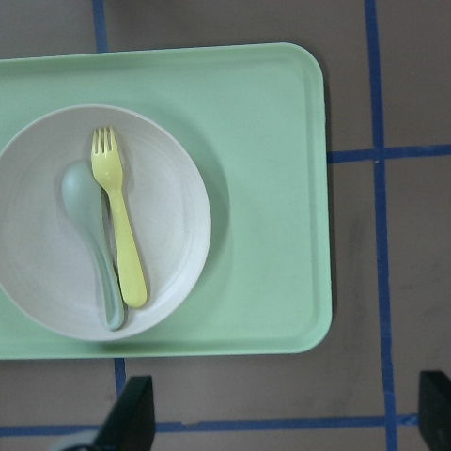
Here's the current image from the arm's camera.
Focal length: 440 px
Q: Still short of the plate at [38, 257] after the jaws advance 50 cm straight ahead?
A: no
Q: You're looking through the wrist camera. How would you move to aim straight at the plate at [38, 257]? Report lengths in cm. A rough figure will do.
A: left: 21 cm and up: 0 cm
